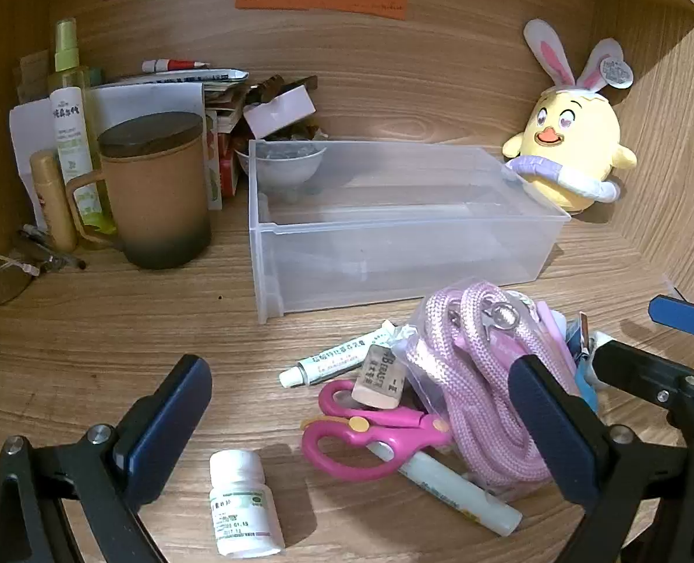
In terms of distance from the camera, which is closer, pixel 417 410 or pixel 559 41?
pixel 417 410

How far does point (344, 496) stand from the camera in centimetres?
15.8

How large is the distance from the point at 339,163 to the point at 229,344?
213 mm

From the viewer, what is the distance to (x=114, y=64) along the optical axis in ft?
1.03

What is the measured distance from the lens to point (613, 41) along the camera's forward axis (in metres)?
0.32

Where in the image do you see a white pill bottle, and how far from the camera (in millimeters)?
(244, 503), 126 millimeters

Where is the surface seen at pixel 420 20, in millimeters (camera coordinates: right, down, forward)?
(90, -329, 357)

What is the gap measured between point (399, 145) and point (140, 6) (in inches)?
14.27

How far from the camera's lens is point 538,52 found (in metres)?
0.38

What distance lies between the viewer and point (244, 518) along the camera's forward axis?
0.12m

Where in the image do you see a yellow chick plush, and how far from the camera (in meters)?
[570, 149], 0.359 meters

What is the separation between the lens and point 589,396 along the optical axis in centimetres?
18.3

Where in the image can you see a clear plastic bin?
(390, 224)

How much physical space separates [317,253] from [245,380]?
9.1 centimetres

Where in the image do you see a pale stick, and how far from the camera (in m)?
[454, 486], 0.151 m

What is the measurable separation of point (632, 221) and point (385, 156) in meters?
0.37

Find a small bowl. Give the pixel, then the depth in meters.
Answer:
(285, 163), 0.337 meters

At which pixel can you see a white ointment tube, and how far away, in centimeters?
(332, 361), 21.1 centimeters

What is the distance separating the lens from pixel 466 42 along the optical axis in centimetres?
38.1

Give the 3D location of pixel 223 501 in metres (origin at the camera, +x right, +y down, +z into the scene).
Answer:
(-0.053, 0.095, 0.125)

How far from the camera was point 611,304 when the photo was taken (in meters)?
0.29

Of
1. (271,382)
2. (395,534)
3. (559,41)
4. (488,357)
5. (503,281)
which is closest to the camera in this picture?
(395,534)

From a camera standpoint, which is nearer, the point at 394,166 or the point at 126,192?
the point at 126,192
